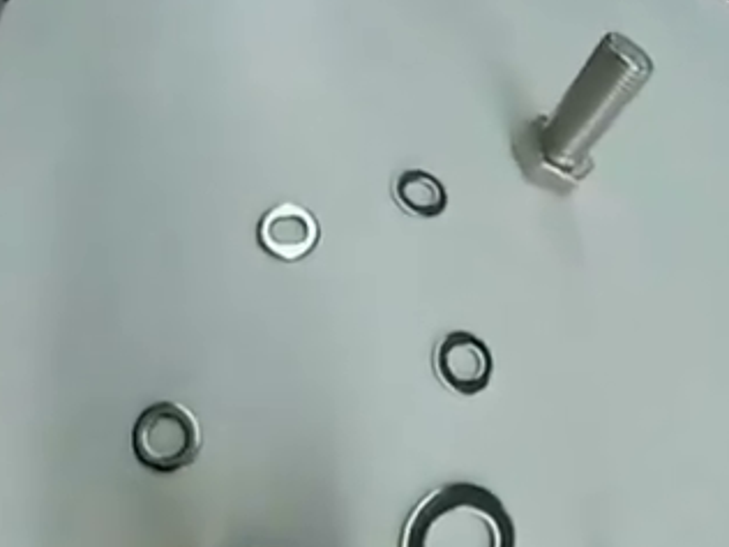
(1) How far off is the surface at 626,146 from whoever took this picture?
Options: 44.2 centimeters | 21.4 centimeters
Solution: 21.4 centimeters
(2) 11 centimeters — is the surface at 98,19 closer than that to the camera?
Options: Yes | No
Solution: No
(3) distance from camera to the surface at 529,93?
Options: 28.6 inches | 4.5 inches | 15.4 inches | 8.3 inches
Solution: 8.3 inches
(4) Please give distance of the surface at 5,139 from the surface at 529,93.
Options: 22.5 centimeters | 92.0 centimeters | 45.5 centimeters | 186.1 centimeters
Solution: 22.5 centimeters
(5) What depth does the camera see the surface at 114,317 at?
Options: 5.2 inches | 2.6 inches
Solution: 5.2 inches
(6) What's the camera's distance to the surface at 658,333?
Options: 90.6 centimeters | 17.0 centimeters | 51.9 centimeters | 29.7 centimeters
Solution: 17.0 centimeters
